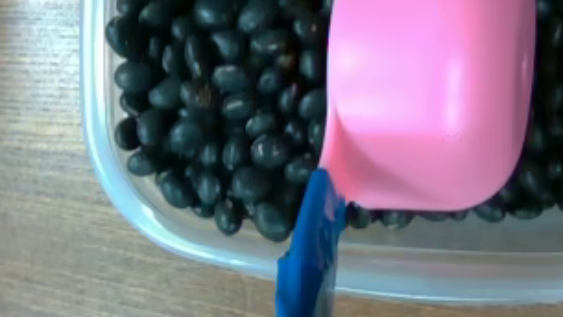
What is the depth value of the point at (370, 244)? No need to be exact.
about 15 cm

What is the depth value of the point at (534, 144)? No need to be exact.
about 17 cm

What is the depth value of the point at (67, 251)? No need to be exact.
about 26 cm

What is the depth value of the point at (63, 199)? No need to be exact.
about 25 cm

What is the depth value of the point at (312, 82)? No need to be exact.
about 16 cm

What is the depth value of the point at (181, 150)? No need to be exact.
about 16 cm

